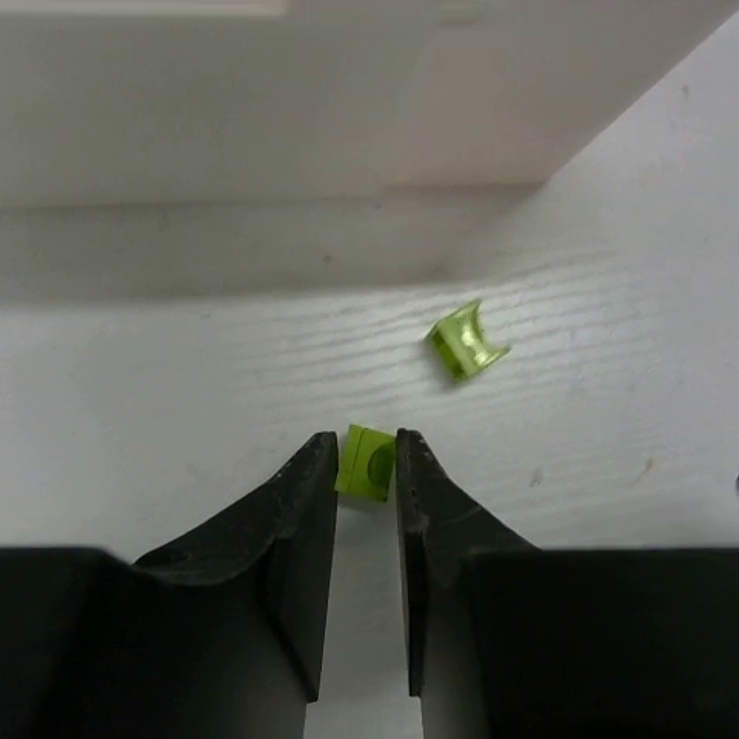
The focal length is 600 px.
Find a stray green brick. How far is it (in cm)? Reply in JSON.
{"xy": [370, 450], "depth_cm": 15.2}
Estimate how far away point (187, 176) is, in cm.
15.0
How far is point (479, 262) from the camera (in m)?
0.17
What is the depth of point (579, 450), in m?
0.17
